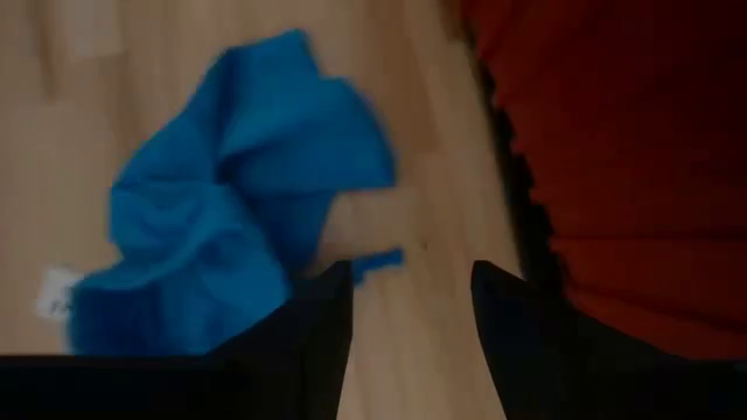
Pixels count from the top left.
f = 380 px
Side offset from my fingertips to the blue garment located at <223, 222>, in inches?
left: 3.5

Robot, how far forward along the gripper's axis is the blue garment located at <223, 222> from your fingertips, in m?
0.087

